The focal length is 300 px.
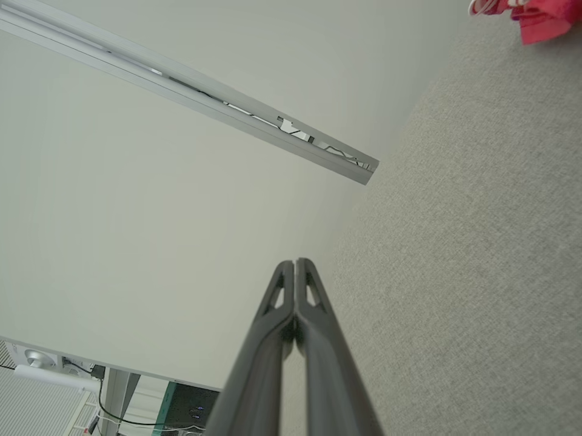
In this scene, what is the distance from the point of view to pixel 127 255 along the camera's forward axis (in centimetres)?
80.0

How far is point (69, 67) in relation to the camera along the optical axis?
24.31 inches

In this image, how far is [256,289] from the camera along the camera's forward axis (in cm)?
86.2

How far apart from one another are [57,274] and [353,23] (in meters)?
0.95

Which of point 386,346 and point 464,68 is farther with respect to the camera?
point 464,68

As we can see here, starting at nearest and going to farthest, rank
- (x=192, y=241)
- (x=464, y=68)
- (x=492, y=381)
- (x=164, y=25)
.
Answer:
(x=492, y=381) → (x=464, y=68) → (x=164, y=25) → (x=192, y=241)

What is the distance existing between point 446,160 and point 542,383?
182 millimetres

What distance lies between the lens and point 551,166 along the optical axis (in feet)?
0.55

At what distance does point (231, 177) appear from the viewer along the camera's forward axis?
726mm

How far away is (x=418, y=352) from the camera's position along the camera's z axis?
0.20 m

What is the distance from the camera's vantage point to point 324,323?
0.07 m

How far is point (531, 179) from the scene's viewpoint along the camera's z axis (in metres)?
0.18

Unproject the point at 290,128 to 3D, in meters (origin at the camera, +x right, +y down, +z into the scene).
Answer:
(-0.003, -0.199, 0.685)

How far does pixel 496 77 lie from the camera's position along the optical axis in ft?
0.80

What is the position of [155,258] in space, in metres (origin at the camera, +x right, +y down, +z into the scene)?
(-0.368, 0.110, 0.809)

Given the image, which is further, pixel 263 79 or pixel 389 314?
pixel 263 79

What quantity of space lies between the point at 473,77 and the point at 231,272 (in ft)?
2.33

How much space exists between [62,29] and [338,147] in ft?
1.95

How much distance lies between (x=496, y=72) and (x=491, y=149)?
3.09 inches

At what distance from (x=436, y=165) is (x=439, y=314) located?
0.452 feet

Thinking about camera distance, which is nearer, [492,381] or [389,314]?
[492,381]

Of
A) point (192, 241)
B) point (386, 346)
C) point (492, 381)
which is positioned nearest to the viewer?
point (492, 381)

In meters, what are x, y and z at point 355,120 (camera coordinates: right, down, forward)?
(0.141, -0.214, 0.676)
